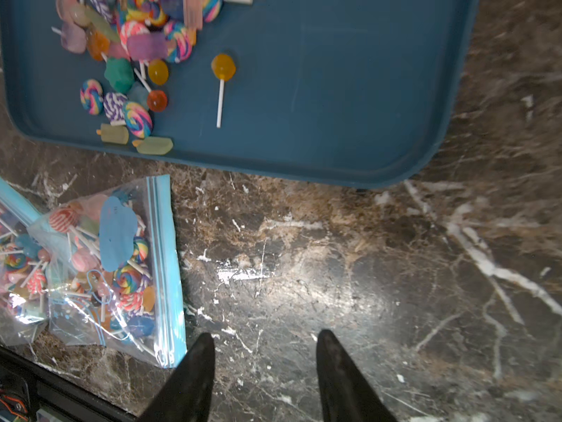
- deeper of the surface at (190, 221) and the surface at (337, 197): surface at (190, 221)
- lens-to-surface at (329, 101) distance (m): 0.146
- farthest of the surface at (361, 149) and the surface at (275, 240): surface at (275, 240)
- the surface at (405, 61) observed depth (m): 0.133
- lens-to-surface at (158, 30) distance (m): 0.161
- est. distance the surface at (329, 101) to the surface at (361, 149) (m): 0.033
